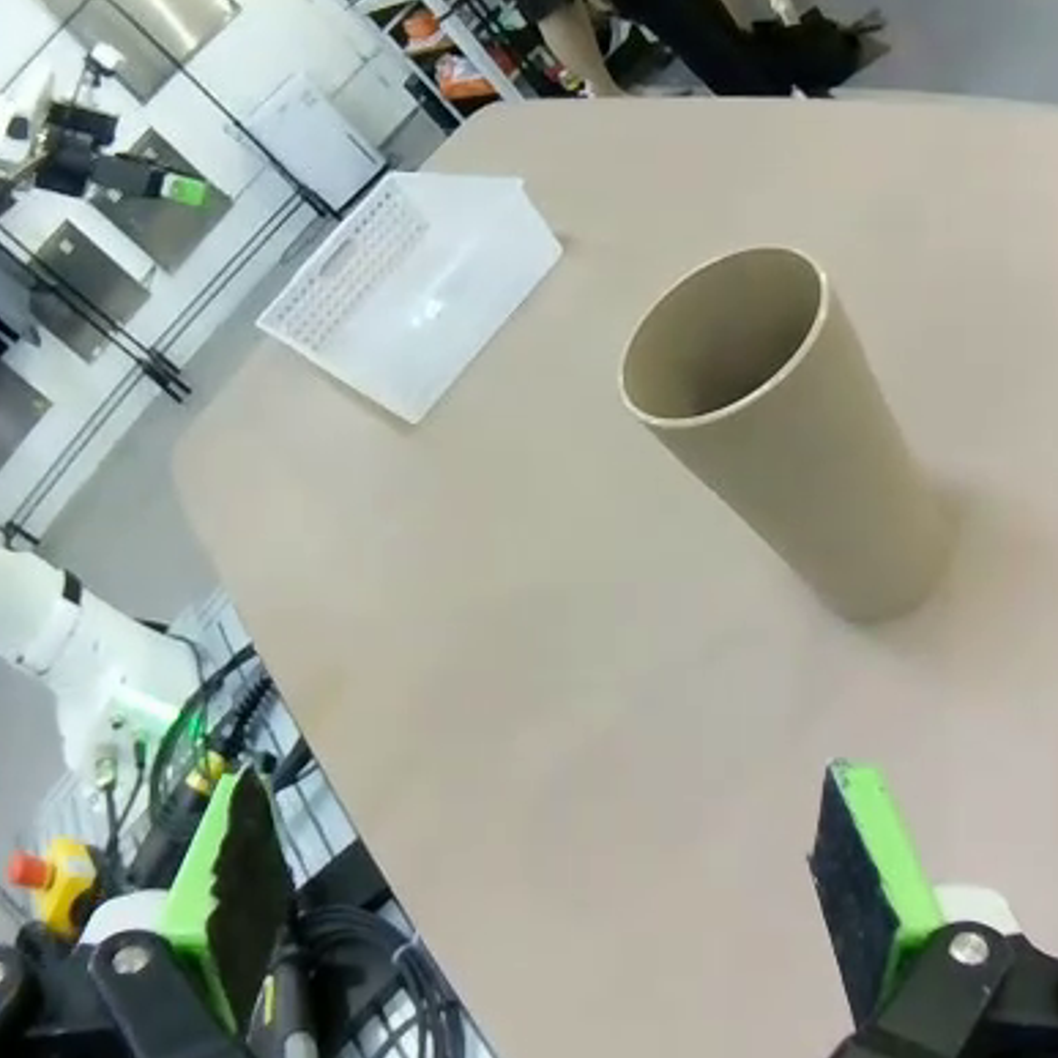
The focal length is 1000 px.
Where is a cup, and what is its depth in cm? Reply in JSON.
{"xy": [788, 433], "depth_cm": 32.8}
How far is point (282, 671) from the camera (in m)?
0.687
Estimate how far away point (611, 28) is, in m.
2.902
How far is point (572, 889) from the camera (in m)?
0.433
